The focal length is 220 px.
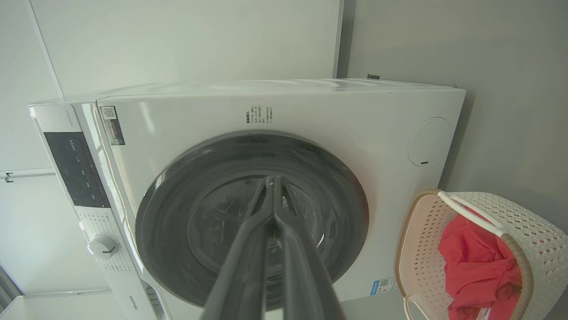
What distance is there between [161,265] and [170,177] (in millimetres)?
198

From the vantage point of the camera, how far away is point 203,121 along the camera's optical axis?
1.257ft

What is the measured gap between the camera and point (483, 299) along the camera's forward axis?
0.37 metres

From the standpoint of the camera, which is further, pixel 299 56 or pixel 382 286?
pixel 299 56

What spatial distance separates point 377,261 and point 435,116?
0.39 meters

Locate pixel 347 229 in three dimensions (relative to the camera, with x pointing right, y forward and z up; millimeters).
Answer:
(143, 495, -116)

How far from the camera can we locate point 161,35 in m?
0.84

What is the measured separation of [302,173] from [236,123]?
0.16 metres

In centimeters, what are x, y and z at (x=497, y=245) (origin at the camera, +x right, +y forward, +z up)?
(38.8, 38.5, -12.4)

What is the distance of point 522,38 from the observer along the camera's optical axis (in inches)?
14.01

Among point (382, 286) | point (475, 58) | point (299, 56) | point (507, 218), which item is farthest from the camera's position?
point (299, 56)

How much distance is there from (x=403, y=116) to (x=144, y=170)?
51.0 cm

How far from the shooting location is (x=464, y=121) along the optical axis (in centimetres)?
48.3

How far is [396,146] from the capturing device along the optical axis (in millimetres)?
465

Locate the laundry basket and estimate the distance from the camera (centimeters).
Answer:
(417,248), 49.0 centimeters

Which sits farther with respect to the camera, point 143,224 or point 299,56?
point 299,56

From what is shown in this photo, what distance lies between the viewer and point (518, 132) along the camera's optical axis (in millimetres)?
376

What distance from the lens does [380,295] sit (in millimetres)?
658
